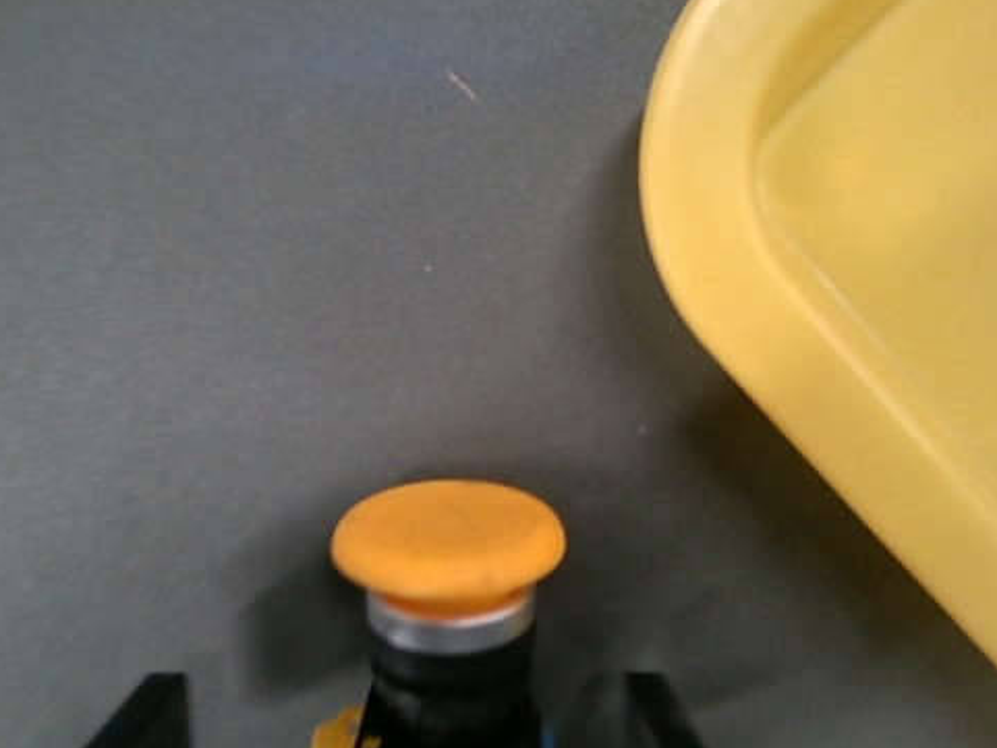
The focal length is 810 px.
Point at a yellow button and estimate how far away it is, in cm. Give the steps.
Position in the image: (444, 545)
Endpoints: (332, 550), (564, 550)
Apparent span = 564 − 332 = 232 px
Actual span ≈ 3.8 cm
Distance from the camera = focal length × actual span / apparent span = 810 × 3.8 / 232 = 13.3 cm
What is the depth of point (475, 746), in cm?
13.4
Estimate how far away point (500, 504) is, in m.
0.14
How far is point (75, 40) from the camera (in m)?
0.14
